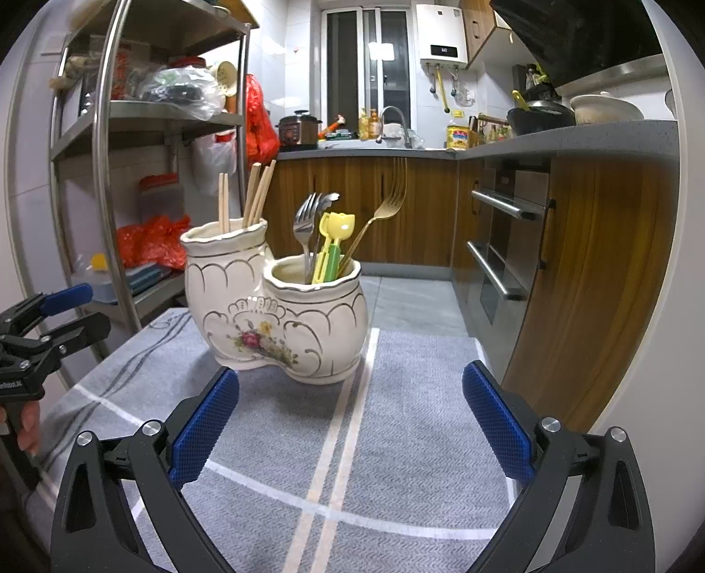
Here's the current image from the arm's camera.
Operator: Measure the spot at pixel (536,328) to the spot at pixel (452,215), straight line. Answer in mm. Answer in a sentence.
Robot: The distance of the spot at pixel (536,328) from the spot at pixel (452,215) is about 1136 millimeters.
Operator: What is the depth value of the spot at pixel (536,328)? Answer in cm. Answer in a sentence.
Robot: In camera coordinates, the spot at pixel (536,328) has a depth of 50.9 centimeters.
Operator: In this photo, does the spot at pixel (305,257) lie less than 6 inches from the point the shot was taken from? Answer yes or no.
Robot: no
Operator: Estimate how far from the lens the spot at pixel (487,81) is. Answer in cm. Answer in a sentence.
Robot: The estimated depth of the spot at pixel (487,81) from the camera is 135.0 centimeters.
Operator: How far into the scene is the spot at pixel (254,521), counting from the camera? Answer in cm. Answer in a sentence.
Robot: The spot at pixel (254,521) appears at a camera distance of 11.6 centimeters.
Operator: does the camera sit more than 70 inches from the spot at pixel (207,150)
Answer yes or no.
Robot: no
